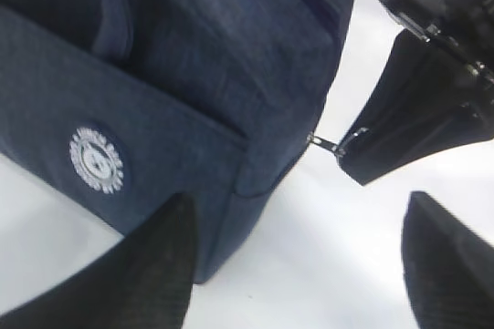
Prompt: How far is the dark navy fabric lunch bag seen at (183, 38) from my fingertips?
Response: 0.10 metres

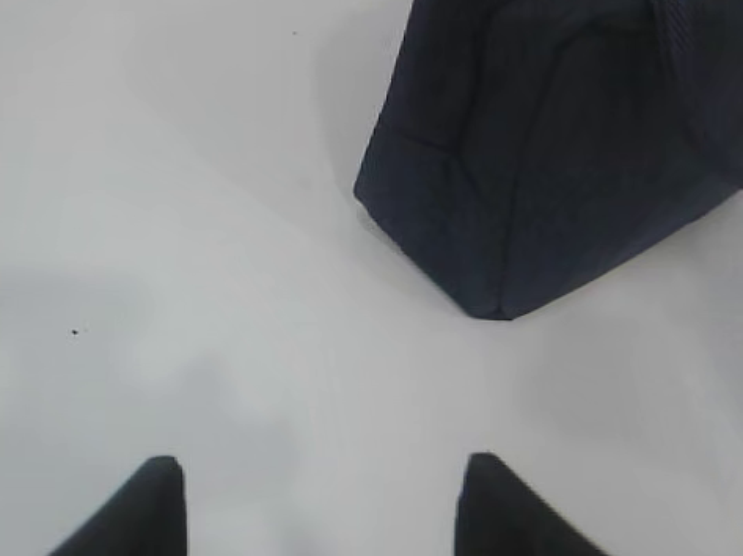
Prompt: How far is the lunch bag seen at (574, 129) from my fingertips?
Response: 0.27 metres

